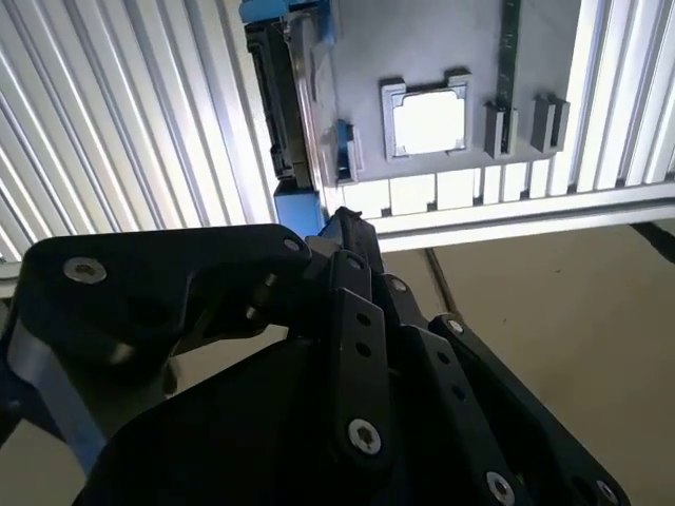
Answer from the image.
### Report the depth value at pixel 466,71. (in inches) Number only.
11.5

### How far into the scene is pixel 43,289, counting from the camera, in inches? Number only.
2.6

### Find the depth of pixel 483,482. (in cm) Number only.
6.5

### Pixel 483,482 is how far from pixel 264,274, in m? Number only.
0.064

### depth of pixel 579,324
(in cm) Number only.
144.4

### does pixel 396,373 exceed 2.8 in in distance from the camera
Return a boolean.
true

